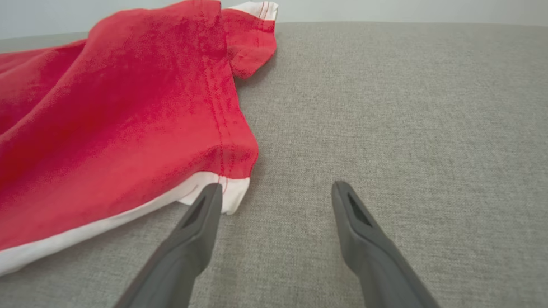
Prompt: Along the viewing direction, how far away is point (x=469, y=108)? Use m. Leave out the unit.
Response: 0.176

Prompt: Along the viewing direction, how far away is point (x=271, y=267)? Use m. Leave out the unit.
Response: 0.114

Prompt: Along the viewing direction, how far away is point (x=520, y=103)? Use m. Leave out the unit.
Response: 0.177

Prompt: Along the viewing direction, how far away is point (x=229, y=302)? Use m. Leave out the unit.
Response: 0.106

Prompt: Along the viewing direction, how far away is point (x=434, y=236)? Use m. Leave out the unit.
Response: 0.113

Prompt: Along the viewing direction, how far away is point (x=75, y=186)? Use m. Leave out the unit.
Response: 0.147

